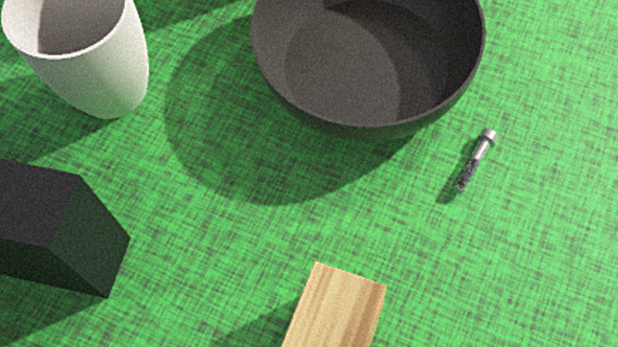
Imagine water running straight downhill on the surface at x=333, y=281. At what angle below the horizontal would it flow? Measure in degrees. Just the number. 0
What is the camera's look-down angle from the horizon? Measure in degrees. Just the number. 64
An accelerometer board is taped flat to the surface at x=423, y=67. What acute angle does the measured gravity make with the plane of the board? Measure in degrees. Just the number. 90
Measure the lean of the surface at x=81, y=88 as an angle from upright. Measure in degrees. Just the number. 5
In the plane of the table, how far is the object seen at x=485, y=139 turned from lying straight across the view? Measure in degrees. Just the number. 57
